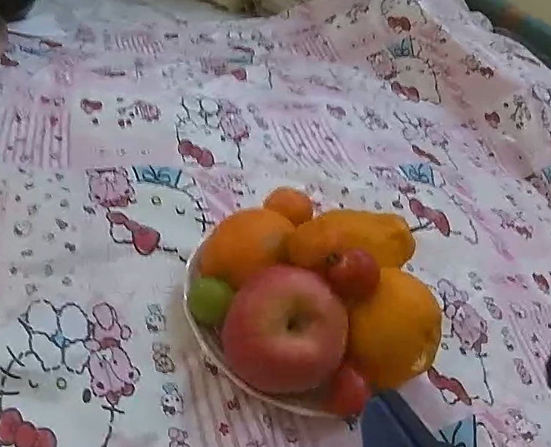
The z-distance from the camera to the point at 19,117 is 44.6 cm.
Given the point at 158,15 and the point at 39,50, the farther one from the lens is the point at 158,15.
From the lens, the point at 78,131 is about 47.0 cm away.
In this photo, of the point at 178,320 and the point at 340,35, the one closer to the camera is the point at 178,320.
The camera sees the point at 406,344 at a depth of 28.5 cm.
